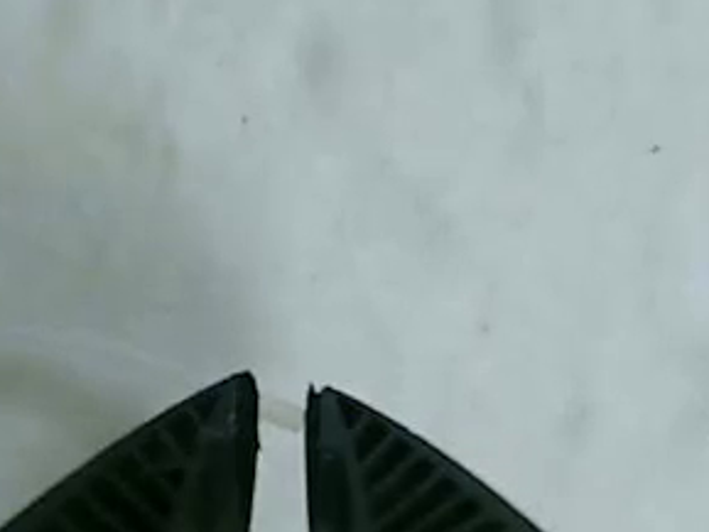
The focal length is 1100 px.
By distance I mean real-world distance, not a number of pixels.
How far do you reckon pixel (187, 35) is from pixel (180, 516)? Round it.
Approximately 8 cm.

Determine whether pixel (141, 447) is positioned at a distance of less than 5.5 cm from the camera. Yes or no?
no

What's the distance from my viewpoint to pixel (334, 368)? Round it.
About 17 cm.

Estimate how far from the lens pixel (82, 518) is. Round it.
It's 11 cm away.

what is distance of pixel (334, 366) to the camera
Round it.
I'd say 17 cm.

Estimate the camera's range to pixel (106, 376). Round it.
I'd say 16 cm.

